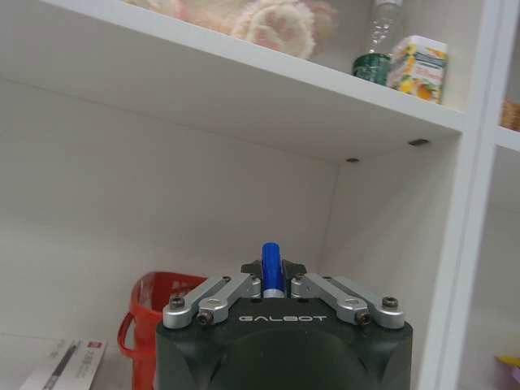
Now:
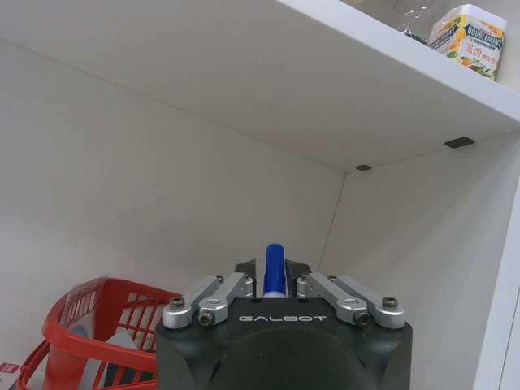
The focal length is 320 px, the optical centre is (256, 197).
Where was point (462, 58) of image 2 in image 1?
[413, 79]
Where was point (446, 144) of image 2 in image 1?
[409, 143]
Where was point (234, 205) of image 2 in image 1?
[248, 202]
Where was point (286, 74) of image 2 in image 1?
[280, 106]
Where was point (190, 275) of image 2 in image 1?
[219, 263]
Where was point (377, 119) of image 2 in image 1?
[354, 130]
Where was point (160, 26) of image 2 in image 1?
[182, 82]
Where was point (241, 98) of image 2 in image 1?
[246, 120]
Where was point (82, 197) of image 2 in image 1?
[126, 209]
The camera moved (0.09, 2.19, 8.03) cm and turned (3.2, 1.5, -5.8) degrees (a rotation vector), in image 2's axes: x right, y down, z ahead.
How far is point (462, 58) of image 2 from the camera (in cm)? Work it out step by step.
Match in image 1: (413, 79)
Lens distortion: small
With the camera's turn undone = (413, 79) rotated by (-3.2, -1.5, 5.8) degrees = (410, 116)
Parallax in y = 116 - 58 = 58 px
Pixels from centre = 116 - 197 = -81 px
Depth = (focal length * move down - pixels from centre * move ahead) / parallax = (320 * 2.19 - (-81) * 8.03) / 58 = (700.8 - (-650.43)) / 58 = 1351.23 / 58 = 23.3 cm
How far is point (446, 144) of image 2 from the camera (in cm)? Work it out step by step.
Match in image 1: (409, 143)
Lens distortion: small
With the camera's turn undone = (409, 143) rotated by (-3.2, -1.5, 5.8) degrees = (402, 177)
Parallax in x = 402 - 446 = -44 px
Pixels from centre = 402 - 256 = 146 px
Depth = (focal length * move right - pixels from centre * move ahead) / parallax = (320 * 0.09 - 146 * 8.03) / (-44) = (28.8 - 1172.38) / (-44) = -1143.58 / (-44) = 26.0 cm
